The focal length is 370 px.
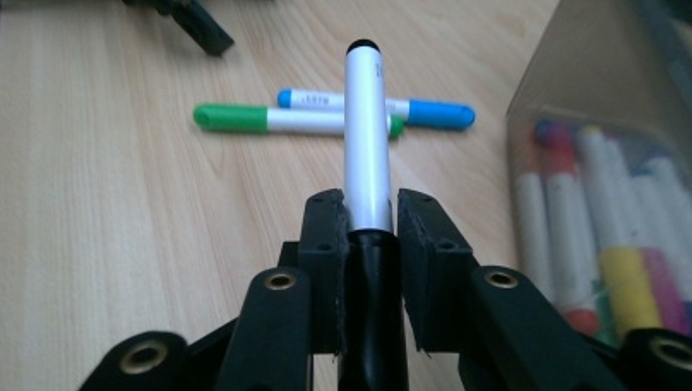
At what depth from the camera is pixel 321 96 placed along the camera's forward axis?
249 millimetres

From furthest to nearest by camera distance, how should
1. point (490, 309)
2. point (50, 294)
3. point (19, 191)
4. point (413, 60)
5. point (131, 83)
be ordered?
point (413, 60)
point (131, 83)
point (19, 191)
point (50, 294)
point (490, 309)

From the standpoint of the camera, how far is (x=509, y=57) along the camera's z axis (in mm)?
321

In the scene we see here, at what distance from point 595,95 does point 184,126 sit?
229 mm

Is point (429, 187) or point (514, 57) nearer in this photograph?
point (429, 187)

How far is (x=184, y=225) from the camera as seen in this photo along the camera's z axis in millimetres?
204

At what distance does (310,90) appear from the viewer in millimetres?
273

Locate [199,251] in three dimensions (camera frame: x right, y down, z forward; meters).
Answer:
(-0.078, 0.030, 0.197)

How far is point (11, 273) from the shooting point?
0.18 m

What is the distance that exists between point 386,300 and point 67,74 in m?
0.29

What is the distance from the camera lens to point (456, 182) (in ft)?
0.79

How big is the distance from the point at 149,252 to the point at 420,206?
0.16 m

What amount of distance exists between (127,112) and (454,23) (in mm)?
283

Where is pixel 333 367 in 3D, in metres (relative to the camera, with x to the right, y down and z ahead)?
(-0.006, 0.080, 0.174)

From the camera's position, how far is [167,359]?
57 millimetres

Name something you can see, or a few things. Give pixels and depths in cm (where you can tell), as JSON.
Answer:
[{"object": "bin", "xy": [576, 83], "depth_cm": 18.0}, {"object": "black-capped marker", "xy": [365, 143]}, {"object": "green marker", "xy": [259, 119], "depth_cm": 23.4}]

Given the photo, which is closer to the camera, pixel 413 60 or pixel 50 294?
pixel 50 294

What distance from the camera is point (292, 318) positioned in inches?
2.38
